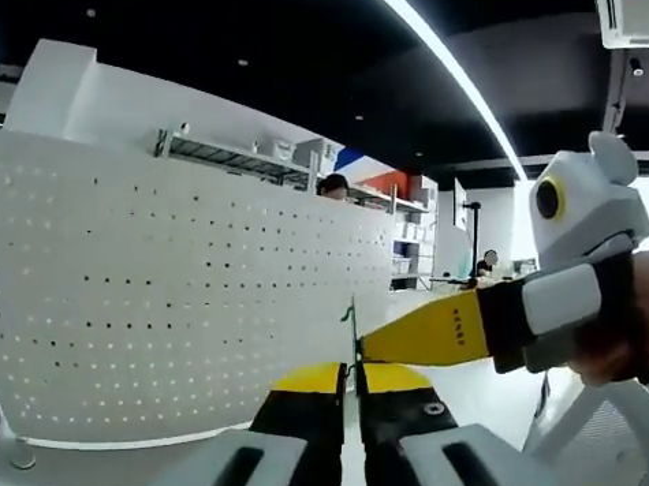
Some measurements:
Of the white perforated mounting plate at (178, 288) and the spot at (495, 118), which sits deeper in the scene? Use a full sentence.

Ranking the white perforated mounting plate at (178, 288) and the spot at (495, 118) by depth, the farther comes out as the spot at (495, 118).

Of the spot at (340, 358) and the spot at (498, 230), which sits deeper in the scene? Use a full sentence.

Ranking the spot at (340, 358) and the spot at (498, 230) by depth, the farther comes out as the spot at (498, 230).

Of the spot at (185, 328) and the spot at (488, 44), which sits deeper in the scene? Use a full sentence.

Ranking the spot at (185, 328) and the spot at (488, 44) by depth, the farther comes out as the spot at (488, 44).

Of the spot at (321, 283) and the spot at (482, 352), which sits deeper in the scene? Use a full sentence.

Ranking the spot at (321, 283) and the spot at (482, 352) by depth, the farther comes out as the spot at (321, 283).

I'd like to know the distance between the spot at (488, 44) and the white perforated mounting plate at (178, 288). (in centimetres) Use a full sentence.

A straight line from the spot at (488, 44) to the white perforated mounting plate at (178, 288) would be 279.9 cm long.

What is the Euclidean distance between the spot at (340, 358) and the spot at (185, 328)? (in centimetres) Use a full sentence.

The spot at (340, 358) and the spot at (185, 328) are 30.1 cm apart.

